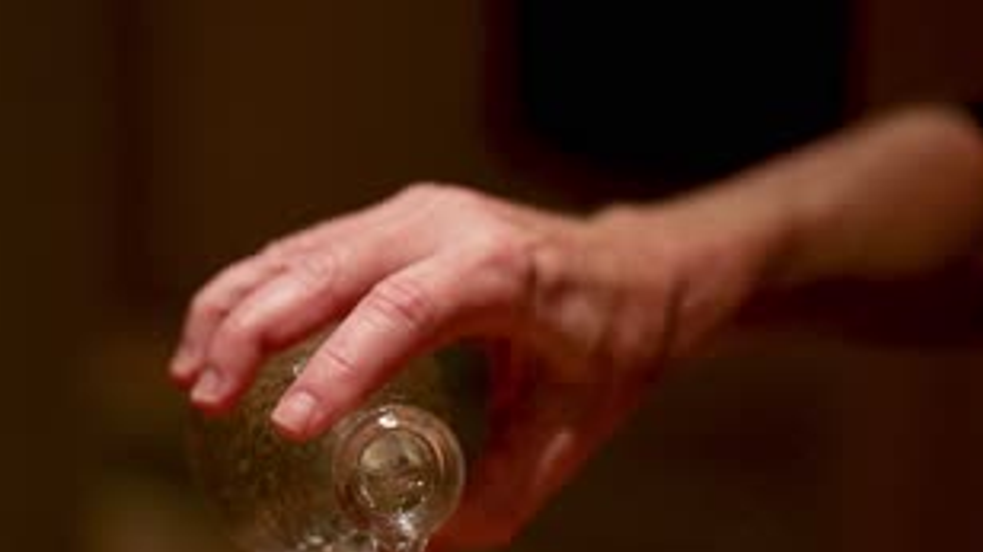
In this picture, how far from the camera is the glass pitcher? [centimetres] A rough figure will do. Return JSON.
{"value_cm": 70}
